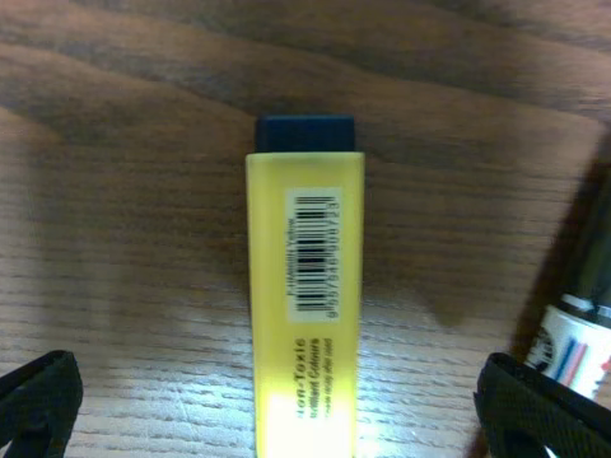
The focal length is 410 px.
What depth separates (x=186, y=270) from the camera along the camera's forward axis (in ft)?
0.345

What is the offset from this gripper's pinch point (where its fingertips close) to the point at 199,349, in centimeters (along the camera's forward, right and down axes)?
(1.5, -2.1, -0.1)

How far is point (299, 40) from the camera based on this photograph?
0.098 metres

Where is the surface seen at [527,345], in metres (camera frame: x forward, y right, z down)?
(0.116, 0.060, 0.032)

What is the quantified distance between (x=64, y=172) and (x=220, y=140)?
0.132ft

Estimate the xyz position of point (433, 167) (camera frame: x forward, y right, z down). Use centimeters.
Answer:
(10.5, 3.2, -1.5)

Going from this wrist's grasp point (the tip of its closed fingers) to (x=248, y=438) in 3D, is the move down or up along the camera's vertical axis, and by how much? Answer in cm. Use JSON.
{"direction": "down", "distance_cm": 2.5}

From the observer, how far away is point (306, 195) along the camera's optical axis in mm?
89

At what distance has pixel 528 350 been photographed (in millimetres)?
116

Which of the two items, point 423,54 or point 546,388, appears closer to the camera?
point 546,388

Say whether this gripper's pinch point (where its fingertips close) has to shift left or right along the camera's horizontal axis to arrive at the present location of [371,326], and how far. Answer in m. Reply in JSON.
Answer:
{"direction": "right", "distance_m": 0.025}

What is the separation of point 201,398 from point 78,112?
8.1cm

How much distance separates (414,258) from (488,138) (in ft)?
0.115

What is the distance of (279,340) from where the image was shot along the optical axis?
3.68 inches

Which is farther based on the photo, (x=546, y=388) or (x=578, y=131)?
(x=578, y=131)

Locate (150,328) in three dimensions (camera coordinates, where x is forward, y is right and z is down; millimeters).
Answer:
(108, -41, 27)

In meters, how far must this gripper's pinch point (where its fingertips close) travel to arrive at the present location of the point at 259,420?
0.013

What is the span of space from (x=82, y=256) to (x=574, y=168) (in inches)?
5.02

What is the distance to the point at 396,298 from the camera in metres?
0.111

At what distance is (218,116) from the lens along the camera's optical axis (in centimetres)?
9.9

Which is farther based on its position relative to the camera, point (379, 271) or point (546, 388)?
point (379, 271)

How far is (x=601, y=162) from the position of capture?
4.27 inches

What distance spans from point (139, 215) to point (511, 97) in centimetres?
9.6

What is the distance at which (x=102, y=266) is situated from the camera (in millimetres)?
104

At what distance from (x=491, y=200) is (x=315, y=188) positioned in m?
0.049
